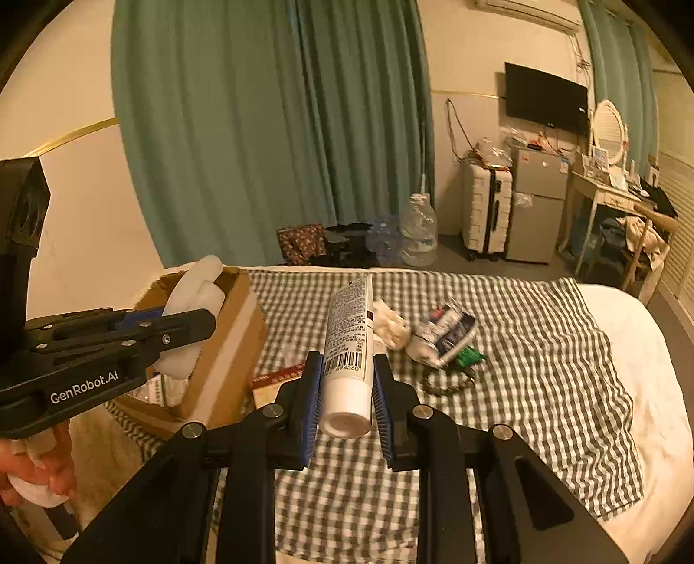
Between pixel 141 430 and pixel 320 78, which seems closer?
pixel 141 430

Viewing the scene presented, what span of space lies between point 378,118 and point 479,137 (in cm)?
75.5

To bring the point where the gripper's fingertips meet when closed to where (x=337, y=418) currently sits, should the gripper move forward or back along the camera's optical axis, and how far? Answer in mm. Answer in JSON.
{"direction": "back", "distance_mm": 45}

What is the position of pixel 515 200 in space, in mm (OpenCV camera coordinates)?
(1043, -551, 1340)

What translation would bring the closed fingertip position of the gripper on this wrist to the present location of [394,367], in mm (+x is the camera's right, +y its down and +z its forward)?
(74, 84, 273)

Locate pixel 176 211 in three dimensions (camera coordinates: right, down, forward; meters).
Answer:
(-0.629, -0.289, 0.819)

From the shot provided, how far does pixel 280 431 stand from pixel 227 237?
1198 millimetres

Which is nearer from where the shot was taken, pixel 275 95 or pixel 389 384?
pixel 389 384

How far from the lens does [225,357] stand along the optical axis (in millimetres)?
336

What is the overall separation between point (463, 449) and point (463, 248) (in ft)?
6.346

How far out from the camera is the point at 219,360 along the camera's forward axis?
321mm

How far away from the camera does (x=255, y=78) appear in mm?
1059

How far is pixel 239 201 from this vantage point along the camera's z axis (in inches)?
45.61

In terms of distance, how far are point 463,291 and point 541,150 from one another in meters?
1.447

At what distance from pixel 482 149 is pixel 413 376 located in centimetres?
161.8

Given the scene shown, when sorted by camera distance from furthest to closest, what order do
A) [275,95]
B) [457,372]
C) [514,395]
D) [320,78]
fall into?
[320,78] → [275,95] → [457,372] → [514,395]

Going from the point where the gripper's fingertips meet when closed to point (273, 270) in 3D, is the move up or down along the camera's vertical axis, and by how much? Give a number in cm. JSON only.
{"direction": "up", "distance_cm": 8.5}

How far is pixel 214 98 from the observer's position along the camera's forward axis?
2.762 feet

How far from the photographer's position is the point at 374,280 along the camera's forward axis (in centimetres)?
56.3

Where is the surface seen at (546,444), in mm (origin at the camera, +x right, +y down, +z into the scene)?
(275, 213, 243)

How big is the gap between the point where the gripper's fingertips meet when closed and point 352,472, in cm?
24.3

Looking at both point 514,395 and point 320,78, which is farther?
point 320,78

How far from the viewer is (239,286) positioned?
1.297 ft

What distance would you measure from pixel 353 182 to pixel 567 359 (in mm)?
1975

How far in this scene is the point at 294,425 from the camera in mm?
67

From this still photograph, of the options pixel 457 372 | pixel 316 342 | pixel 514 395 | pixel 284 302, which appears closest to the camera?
pixel 514 395

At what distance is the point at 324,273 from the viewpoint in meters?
0.606
